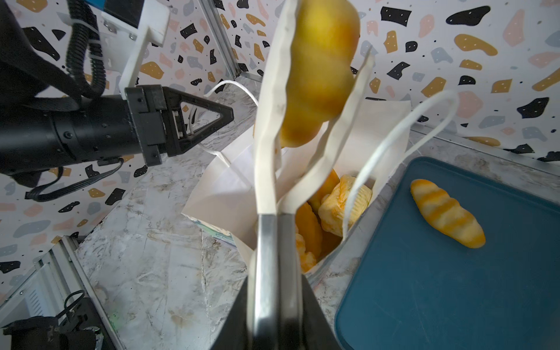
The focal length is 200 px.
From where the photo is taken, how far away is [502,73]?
340mm

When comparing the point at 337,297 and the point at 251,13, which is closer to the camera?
the point at 337,297

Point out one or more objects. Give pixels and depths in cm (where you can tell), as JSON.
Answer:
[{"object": "teal tray", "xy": [424, 297], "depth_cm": 31.3}, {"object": "bag", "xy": [380, 131]}]

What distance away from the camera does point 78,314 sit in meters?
0.420

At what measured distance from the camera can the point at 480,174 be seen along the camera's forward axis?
0.388m

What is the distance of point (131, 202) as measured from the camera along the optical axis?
21.95 inches

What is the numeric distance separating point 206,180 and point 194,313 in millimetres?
322

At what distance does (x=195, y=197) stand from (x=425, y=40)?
18.86 inches

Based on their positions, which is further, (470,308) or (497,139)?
(497,139)

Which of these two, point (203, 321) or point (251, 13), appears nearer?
point (203, 321)

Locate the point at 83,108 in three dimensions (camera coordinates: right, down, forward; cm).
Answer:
(-16.8, -5.3, 17.1)

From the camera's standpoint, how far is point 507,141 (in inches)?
16.15

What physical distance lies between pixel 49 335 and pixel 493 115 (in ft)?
2.896

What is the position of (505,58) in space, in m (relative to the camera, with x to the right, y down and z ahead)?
(0.382, -0.179, 0.326)

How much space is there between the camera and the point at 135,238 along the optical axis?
19.62 inches

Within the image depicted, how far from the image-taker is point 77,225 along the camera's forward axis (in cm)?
57.0

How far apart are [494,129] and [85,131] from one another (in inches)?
26.25

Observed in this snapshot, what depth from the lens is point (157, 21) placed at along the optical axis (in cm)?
17.9
